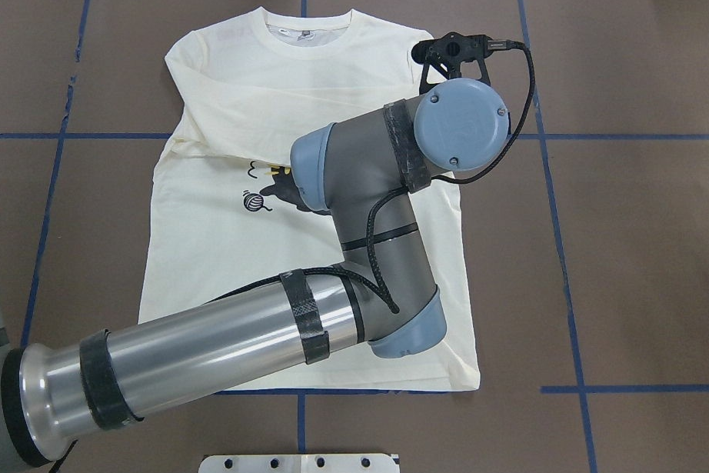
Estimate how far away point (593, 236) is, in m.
0.845
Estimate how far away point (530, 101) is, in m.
0.937
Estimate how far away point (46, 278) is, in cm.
81.5
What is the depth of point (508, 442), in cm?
73.7
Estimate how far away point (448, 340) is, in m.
0.775
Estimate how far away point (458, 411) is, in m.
0.753
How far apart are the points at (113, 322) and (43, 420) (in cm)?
39.3
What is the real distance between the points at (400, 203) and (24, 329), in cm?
61.6
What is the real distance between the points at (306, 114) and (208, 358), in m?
0.545
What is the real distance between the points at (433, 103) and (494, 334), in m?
0.478
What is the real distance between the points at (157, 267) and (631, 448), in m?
0.719
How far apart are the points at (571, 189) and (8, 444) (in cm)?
81.6
